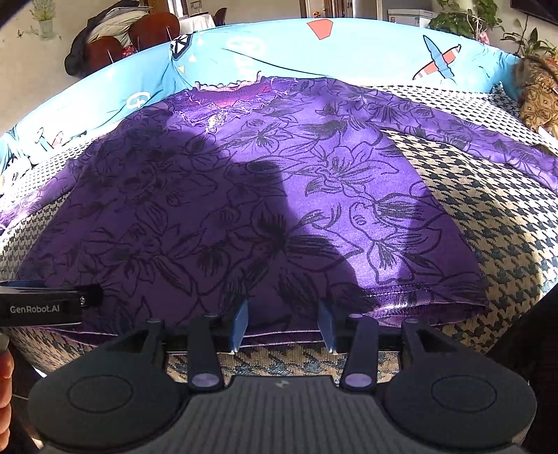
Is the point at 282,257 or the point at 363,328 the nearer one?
the point at 363,328

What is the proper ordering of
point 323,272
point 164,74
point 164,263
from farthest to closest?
point 164,74 > point 164,263 > point 323,272

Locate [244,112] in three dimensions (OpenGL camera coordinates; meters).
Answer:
(-0.059, 0.213, -0.387)

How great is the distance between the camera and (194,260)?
0.196m

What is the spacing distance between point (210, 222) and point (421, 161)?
243mm

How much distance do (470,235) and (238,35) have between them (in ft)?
1.916

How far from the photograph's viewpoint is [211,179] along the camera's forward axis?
0.267m

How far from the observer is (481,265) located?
0.164 meters

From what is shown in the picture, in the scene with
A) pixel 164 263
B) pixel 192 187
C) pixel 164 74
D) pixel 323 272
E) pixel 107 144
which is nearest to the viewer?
pixel 323 272

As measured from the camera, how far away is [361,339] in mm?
75

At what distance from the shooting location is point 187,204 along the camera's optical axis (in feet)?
0.797

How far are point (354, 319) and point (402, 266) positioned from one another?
0.097 metres

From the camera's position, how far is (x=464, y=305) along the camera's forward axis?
145 mm

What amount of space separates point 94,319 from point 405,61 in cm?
72.9

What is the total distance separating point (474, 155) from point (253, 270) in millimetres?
325

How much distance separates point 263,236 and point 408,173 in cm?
15.4

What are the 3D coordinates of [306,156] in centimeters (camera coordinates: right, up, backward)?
(2.8, 9.5, -27.9)

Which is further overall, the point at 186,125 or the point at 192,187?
the point at 186,125

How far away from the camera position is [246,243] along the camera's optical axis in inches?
7.87

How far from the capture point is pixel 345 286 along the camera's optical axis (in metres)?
0.167

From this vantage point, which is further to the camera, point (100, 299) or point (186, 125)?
point (186, 125)

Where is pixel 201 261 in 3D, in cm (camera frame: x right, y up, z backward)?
(-6.2, -1.5, -19.4)

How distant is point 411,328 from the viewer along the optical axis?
0.076 m
